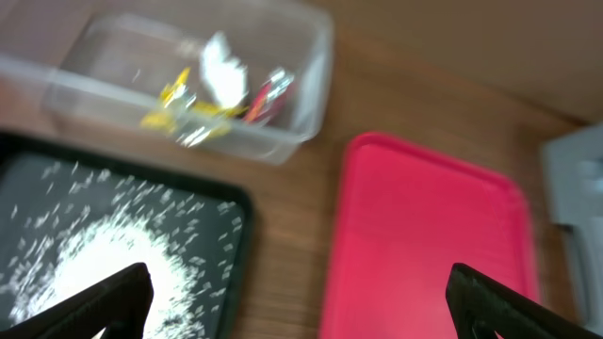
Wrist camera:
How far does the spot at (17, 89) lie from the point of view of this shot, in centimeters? About 33.2 cm
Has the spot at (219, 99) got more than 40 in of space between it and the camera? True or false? False
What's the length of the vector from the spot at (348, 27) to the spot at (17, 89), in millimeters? About 455 mm
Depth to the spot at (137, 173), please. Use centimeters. About 32.6 cm
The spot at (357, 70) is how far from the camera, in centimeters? About 48.7 cm
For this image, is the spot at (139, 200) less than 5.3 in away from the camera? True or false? False
